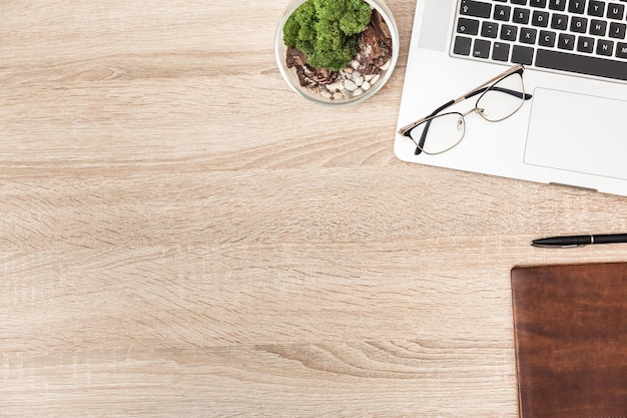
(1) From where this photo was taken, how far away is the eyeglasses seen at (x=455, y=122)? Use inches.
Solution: 36.4 inches
